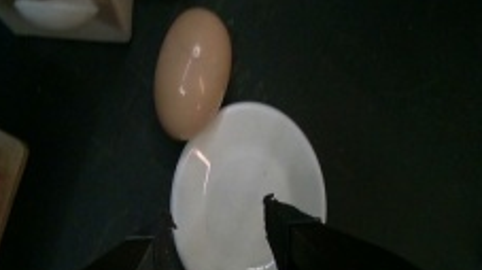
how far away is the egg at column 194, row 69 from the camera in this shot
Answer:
About 8 in.
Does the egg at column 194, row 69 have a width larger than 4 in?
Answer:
No
